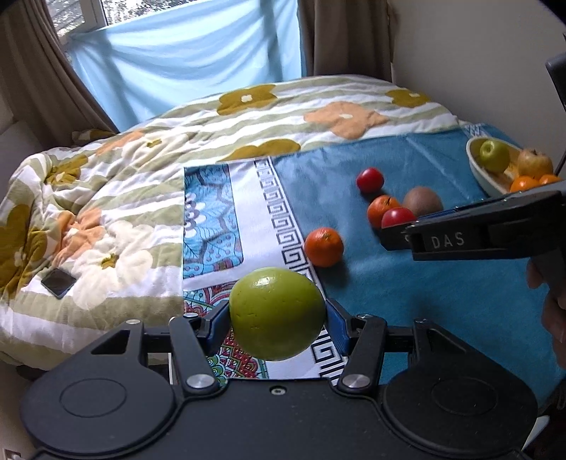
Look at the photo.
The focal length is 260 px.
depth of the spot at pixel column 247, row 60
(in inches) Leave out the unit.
49
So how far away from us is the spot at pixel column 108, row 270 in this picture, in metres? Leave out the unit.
0.53
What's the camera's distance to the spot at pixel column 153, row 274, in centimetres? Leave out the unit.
50
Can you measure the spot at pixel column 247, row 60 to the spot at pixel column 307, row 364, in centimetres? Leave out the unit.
157
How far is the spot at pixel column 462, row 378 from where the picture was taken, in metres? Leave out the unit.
0.05
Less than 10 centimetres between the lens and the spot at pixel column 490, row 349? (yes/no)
no
